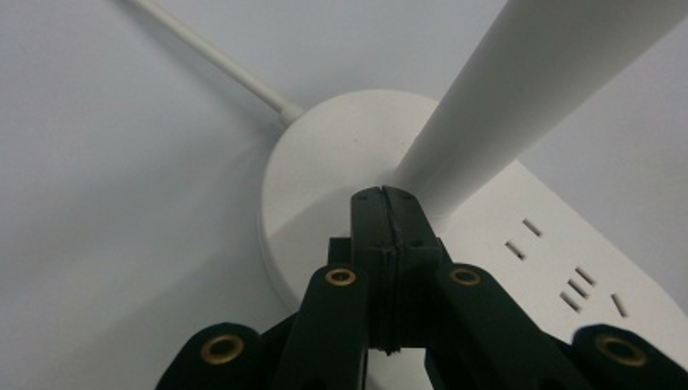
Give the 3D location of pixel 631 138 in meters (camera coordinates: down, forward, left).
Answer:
(-0.032, 0.206, -0.165)

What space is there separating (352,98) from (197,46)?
75 mm

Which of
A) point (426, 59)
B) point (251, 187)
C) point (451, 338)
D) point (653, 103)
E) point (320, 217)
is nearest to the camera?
point (451, 338)

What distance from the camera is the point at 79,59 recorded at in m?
0.16

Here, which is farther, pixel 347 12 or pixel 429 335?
pixel 347 12

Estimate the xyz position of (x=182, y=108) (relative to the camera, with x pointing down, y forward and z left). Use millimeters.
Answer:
(-37, 158, 70)

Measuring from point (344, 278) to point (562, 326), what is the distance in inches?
3.49

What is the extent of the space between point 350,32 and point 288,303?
14.7 cm

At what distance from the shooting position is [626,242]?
0.17 meters

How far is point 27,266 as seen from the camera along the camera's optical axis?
0.12 metres

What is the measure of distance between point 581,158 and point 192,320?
0.20 meters

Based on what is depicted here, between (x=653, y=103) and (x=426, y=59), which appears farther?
(x=653, y=103)

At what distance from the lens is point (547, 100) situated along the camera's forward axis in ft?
0.20

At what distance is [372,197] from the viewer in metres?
0.10

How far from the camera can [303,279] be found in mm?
108

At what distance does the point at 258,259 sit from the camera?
0.451 feet

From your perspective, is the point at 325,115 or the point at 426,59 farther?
the point at 426,59

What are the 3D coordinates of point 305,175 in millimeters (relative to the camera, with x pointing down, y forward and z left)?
(-6, 123, 13)

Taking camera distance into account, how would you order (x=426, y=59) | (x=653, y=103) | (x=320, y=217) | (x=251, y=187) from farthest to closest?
(x=653, y=103)
(x=426, y=59)
(x=251, y=187)
(x=320, y=217)

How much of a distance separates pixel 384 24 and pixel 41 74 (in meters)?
0.17

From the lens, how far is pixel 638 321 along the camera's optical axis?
0.12 metres

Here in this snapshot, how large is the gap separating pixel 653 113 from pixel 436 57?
0.14 metres

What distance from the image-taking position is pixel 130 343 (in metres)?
0.12
